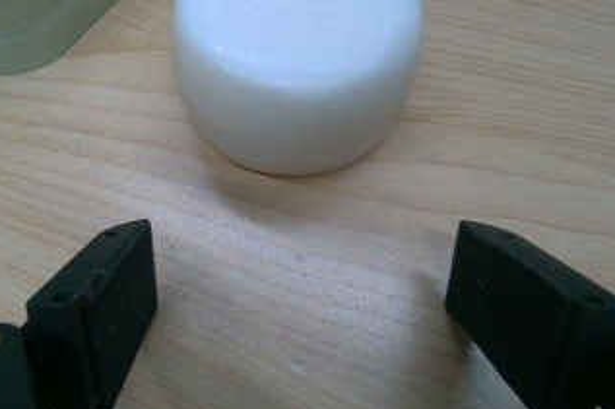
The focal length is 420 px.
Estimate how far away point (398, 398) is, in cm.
9.6
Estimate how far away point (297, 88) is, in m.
0.094
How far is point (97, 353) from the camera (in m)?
0.065
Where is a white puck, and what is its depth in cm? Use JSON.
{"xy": [297, 82], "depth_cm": 9.4}
